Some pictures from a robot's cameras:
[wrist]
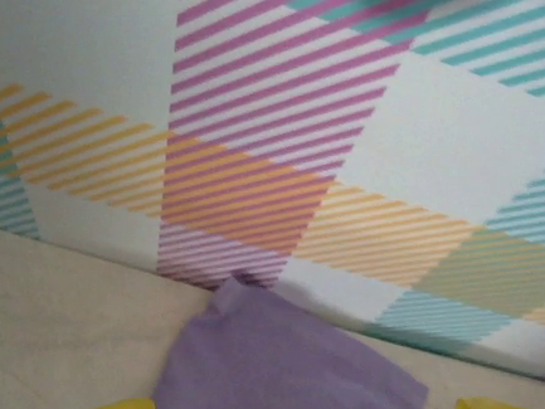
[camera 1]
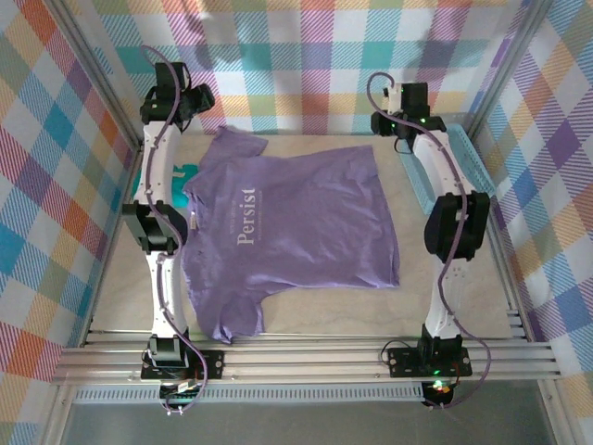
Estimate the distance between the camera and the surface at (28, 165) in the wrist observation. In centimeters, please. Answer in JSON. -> {"result_cm": 29.9}
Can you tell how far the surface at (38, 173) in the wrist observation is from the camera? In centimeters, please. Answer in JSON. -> {"result_cm": 30.3}
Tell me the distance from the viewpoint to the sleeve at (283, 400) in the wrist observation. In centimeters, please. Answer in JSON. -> {"result_cm": 35.2}
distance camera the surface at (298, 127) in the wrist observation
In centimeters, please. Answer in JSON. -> {"result_cm": 23.1}
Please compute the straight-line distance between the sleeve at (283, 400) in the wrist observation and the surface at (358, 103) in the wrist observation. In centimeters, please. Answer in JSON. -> {"result_cm": 23.4}
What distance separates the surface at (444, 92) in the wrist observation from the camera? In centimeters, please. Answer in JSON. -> {"result_cm": 19.9}
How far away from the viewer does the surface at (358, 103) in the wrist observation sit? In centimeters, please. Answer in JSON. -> {"result_cm": 21.3}
